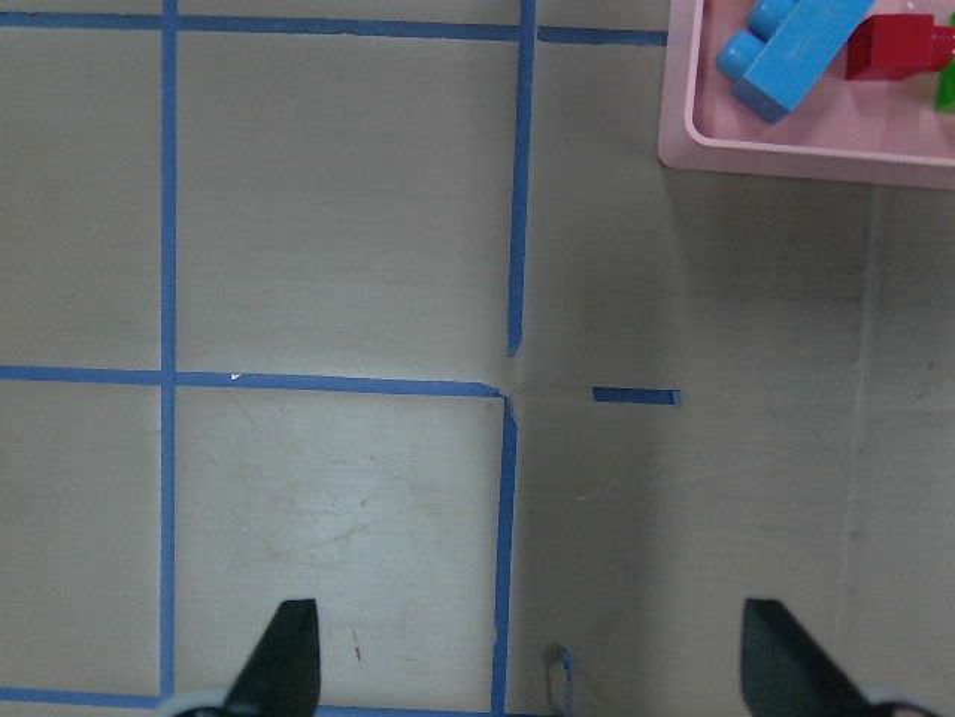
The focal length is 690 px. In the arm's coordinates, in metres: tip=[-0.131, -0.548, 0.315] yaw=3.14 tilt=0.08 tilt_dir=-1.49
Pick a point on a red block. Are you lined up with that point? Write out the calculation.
Red block: pixel (893, 45)
Spot straight below the gripper: (506, 427)
Error right in the image ≈ 0.241 m
Error up in the image ≈ 0.236 m
Image right, in the arm's axes = (cos(yaw), sin(yaw)) = (cos(3.14), sin(3.14)) = (-1.000, 0.002)
Image up, in the arm's axes = (-sin(yaw), cos(yaw)) = (-0.002, -1.000)
Move = error right * image right + error up * image up = 0.241 * (-1.000, 0.002) + 0.236 * (-0.002, -1.000) = (-0.241, -0.236) m
Target = tip + move = (-0.131, -0.548) + (-0.241, -0.236) = (-0.372, -0.784) m
Length of the move = sqrt((-0.241)^2 + (-0.236)^2) = 0.337 m
Lined up (within 0.02 m)? 0.337 >= 0.02, so no
